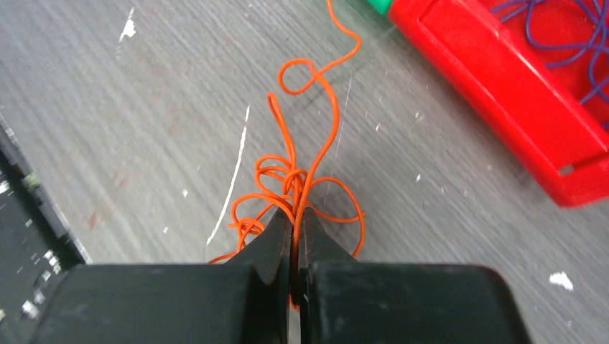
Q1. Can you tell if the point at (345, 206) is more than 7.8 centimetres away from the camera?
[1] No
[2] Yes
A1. 2

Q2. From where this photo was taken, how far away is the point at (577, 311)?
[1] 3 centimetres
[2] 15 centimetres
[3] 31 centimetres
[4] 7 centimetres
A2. 2

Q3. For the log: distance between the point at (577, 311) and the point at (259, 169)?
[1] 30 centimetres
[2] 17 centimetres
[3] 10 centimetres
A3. 2

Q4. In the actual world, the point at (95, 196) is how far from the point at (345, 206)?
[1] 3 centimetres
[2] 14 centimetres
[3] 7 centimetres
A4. 2

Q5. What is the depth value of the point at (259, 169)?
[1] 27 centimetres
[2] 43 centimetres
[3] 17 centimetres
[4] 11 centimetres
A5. 3

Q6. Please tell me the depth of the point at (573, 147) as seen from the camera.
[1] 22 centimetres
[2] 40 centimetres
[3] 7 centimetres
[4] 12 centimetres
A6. 4

